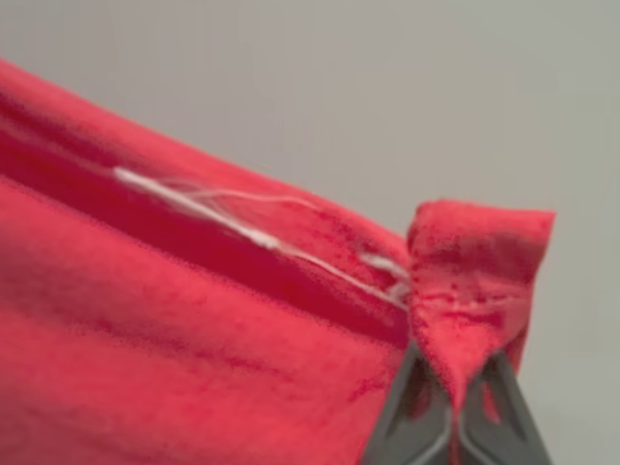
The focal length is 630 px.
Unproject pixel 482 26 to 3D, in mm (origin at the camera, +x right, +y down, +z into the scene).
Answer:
(65, -78, 234)

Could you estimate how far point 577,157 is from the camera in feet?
0.77

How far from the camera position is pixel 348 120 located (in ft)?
0.85

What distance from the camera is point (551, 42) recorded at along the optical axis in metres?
0.23

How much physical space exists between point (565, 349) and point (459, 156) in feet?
0.32

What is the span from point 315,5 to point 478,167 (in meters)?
0.09

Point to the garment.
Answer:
(1, 387)

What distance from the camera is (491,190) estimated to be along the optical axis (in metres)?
0.25

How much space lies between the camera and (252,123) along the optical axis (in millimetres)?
272

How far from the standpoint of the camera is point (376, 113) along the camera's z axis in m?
0.26

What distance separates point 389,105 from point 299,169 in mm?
47

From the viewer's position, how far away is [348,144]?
262mm

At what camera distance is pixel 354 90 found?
0.838 ft

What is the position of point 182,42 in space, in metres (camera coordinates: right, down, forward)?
(-0.049, -0.075, 0.271)
